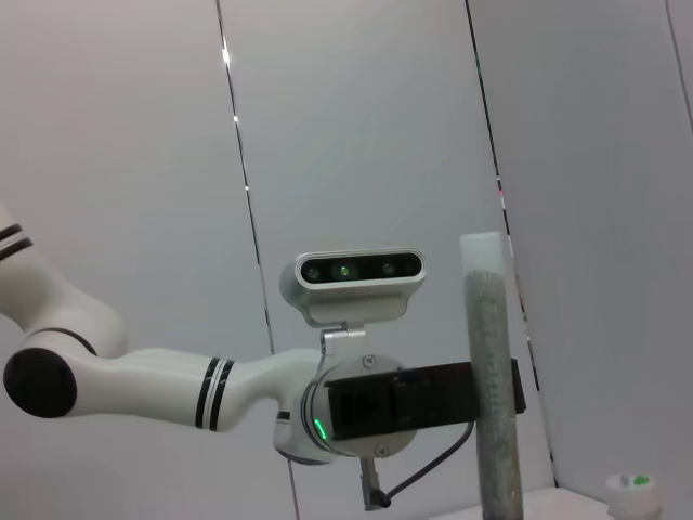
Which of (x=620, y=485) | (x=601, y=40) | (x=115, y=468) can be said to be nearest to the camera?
(x=620, y=485)

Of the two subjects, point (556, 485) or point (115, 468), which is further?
point (556, 485)

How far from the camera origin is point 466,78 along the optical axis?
105.0 cm

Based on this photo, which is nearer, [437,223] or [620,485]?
[620,485]

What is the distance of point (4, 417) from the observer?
33.02 inches

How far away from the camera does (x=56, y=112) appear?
35.06 inches

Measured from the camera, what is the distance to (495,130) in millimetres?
1035

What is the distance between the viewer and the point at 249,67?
3.169 ft

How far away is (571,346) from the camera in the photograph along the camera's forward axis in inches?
36.57

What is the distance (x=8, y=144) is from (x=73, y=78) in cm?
12.3

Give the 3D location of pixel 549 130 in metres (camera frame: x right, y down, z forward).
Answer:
(0.267, -0.180, 0.901)

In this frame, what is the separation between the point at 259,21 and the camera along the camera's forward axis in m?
0.976

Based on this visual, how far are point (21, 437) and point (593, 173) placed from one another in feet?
2.614

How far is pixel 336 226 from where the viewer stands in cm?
97.9

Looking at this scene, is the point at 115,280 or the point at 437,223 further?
the point at 437,223

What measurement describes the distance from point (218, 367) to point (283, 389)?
0.057 meters

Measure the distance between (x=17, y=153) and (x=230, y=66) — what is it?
1.017 feet

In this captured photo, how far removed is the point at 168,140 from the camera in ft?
3.029

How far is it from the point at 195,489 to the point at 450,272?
482 millimetres

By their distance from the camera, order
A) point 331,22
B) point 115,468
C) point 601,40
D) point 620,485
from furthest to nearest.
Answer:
point 331,22
point 115,468
point 601,40
point 620,485

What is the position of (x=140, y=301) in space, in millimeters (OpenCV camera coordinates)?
(-290, 54, 895)

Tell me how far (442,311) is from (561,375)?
195 mm

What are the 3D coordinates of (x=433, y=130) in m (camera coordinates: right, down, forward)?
(0.125, -0.206, 1.030)
